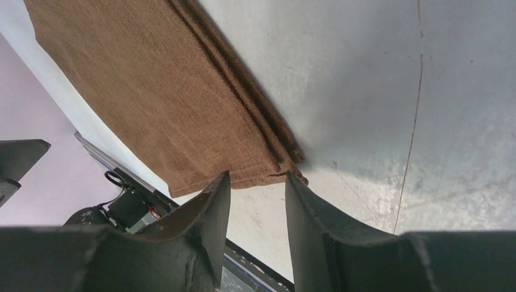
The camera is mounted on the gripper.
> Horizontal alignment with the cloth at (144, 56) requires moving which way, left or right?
Left
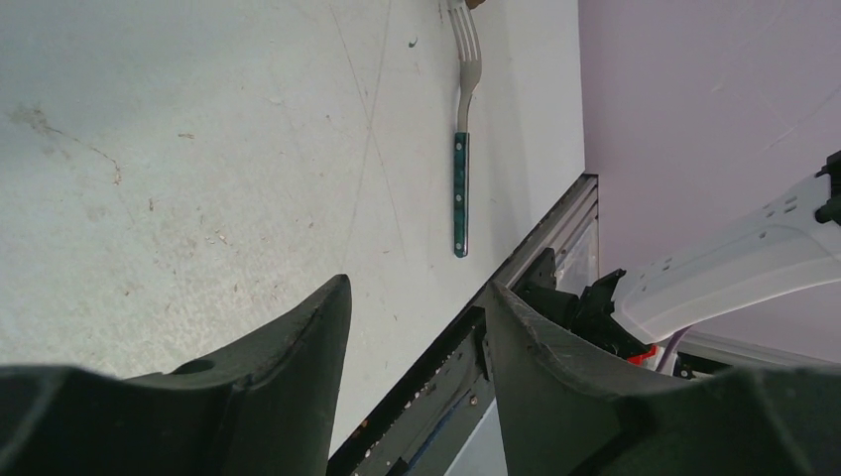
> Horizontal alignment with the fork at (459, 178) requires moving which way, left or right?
Right
